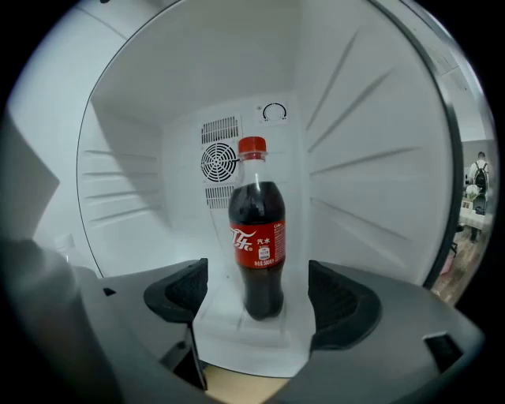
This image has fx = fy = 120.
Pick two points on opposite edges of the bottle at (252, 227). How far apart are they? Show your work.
Real size ~ 5.3 cm
Edges: (231, 228), (284, 227)
Apparent size = sqrt((284 - 231)**2 + (228 - 227)**2) = 53 px
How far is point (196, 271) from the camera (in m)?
0.064
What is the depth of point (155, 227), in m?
0.252
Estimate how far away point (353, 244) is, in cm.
7.8
